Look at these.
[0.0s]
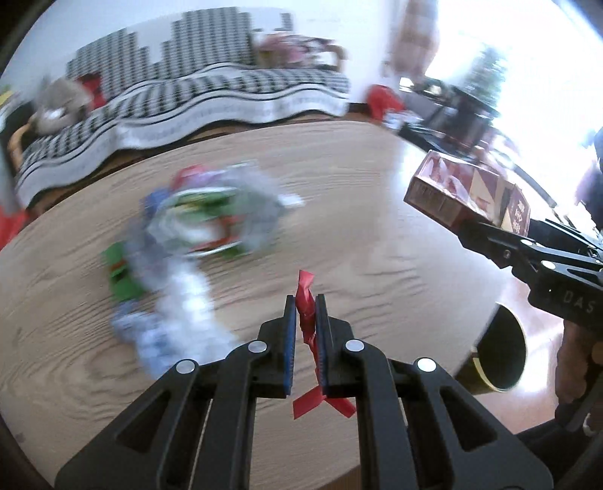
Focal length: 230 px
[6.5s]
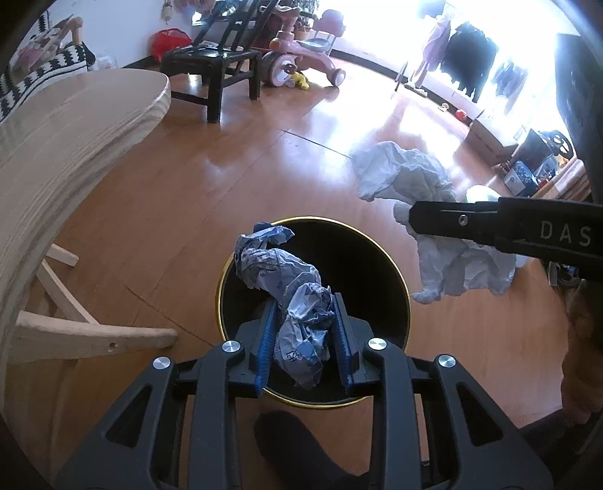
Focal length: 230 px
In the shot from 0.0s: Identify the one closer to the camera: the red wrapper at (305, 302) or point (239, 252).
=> That would be the red wrapper at (305, 302).
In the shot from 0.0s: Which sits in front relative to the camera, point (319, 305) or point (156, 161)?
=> Point (319, 305), I think.
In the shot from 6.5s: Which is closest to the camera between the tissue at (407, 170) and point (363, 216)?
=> The tissue at (407, 170) sits closer.
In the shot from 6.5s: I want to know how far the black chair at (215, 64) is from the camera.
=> Around 64.6 cm.
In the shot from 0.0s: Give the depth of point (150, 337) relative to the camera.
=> Depth: 14.5 cm.
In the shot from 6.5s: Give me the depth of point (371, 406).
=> It's roughly 41.7 cm from the lens.
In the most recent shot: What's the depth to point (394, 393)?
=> Point (394, 393) sits about 5.2 cm away.
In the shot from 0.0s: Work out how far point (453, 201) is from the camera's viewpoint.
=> That's 12.0 cm.
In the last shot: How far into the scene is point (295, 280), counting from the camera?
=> It's roughly 11.2 cm from the lens.
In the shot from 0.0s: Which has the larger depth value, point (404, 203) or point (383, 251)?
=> Farther: point (404, 203)
